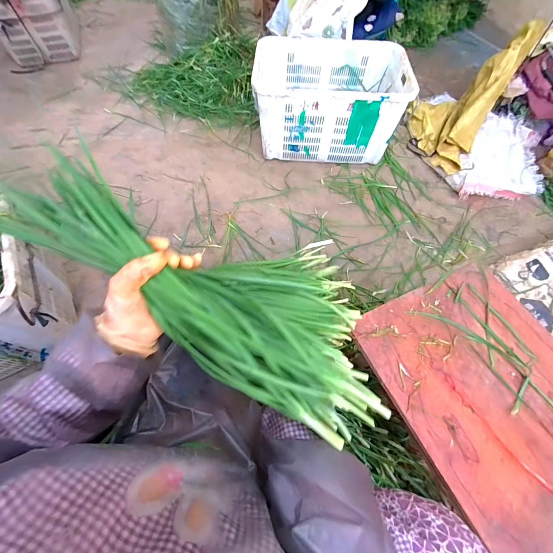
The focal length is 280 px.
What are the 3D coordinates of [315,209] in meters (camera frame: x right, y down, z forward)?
(0.182, -0.318, 1.324)

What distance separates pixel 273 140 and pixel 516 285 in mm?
1225

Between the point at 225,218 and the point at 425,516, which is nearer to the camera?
the point at 425,516

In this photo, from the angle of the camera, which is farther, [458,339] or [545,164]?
[545,164]

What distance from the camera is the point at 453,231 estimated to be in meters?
1.298

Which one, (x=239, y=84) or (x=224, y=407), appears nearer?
(x=224, y=407)

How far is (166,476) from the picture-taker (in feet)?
0.847

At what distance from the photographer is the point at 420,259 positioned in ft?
3.962

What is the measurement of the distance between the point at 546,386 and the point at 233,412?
2.032 feet

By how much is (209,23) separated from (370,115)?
4.177ft

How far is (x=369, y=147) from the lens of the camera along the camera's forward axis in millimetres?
1393

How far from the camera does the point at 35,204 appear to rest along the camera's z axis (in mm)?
293

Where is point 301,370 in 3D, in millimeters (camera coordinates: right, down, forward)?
(30, 111, 332)

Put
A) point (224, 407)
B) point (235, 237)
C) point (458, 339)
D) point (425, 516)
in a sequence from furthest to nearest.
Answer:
point (235, 237) > point (458, 339) > point (224, 407) > point (425, 516)

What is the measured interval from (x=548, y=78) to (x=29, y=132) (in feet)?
9.079

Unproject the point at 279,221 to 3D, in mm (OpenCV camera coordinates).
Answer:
(15, -255, 1289)

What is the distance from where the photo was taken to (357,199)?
4.499 feet

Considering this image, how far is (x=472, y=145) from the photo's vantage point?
1.623 meters

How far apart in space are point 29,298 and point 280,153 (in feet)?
3.890

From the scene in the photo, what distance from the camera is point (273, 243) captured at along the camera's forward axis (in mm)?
1223

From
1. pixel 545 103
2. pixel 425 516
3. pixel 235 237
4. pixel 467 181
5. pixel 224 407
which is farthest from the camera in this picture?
pixel 545 103

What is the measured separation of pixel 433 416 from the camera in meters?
0.524

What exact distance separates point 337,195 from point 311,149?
0.889 ft
